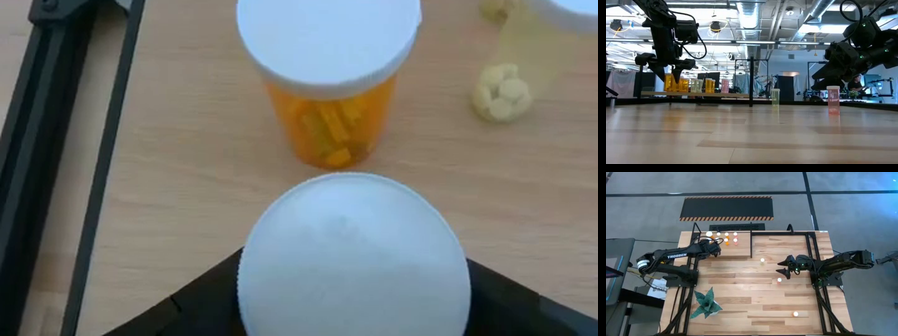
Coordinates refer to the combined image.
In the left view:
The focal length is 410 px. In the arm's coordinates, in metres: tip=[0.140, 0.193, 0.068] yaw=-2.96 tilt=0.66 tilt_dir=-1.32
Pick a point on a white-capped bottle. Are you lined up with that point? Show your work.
White-capped bottle: pixel (354, 290)
Where the gripper would land if lowered vertically: (340, 264)
Error right in the picture ~ 0.001 m
Error up in the picture ~ -0.009 m
Picture right, in the arm's axes = (cos(yaw), sin(yaw)) = (cos(-2.96), sin(-2.96)) = (-0.984, -0.181)
Picture up, in the arm's axes = (-sin(yaw), cos(yaw)) = (0.181, -0.984)
Move = error right * picture right + error up * picture up = 0.001 * (-0.984, -0.181) + (-0.009) * (0.181, -0.984) = (-0.003, 0.009) m
New position = tip + move = (0.140, 0.193) + (-0.003, 0.009) = (0.137, 0.202) m
Length of the move = sqrt((-0.003)**2 + 0.009**2) = 0.009 m
Lined up (within 0.02 m)? 0.009 < 0.02, so yes
